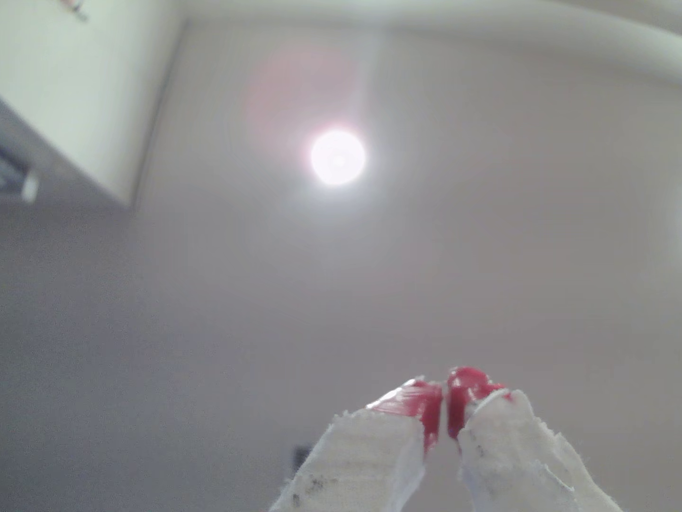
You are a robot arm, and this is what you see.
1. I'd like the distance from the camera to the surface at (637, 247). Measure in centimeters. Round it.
107 centimeters.
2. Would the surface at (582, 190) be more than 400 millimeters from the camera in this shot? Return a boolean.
True
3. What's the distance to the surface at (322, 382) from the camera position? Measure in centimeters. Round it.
104 centimeters.
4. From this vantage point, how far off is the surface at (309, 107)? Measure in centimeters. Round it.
115 centimeters.
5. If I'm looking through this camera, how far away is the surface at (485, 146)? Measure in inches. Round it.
44 inches.
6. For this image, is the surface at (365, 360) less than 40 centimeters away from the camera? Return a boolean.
False
